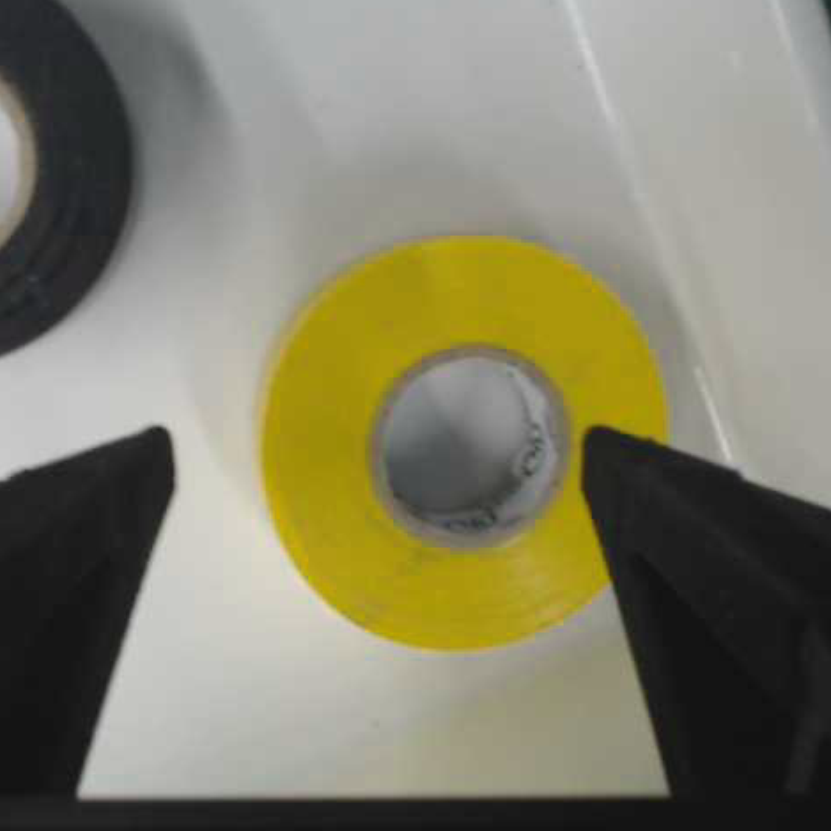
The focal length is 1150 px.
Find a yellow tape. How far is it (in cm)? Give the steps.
Position in the image: (466, 442)
Edge pixels: (378, 633), (533, 245)
Size in pixels = sqrt((533 - 378)^2 + (633 - 245)^2) = 418 px
Real size ≈ 7.4 cm
Distance = focal length * real size / size in pixels = 1150 * 7.4 / 418 = 20.4 cm
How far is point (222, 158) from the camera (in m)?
0.209
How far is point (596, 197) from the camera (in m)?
0.222
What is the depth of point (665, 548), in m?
0.125
